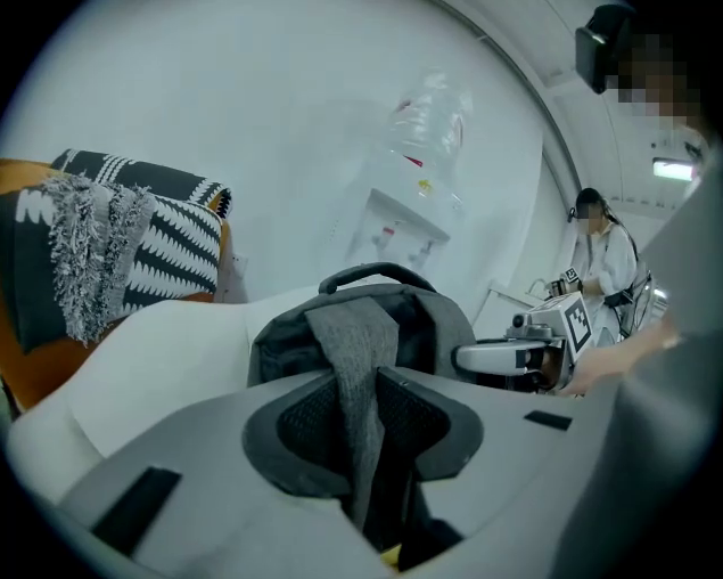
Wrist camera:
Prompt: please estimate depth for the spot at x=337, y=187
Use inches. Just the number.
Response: 23.9

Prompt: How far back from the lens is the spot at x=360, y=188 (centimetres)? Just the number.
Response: 32.9

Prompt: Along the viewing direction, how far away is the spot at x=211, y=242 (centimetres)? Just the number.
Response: 38.4

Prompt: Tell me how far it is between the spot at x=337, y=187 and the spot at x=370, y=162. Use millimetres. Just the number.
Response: 341

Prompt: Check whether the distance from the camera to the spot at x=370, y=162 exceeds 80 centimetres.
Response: No

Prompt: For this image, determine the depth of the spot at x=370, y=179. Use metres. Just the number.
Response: 0.325

